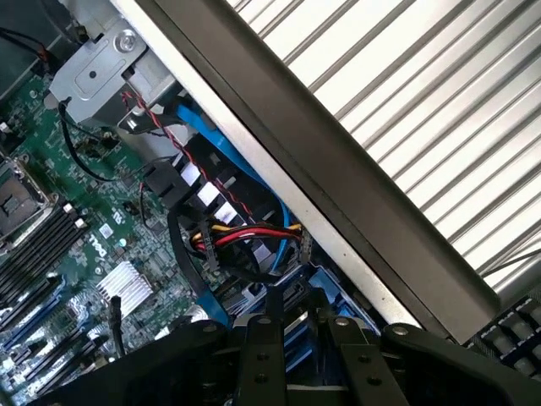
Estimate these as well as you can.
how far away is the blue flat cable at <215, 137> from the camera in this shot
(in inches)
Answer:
7.2 inches
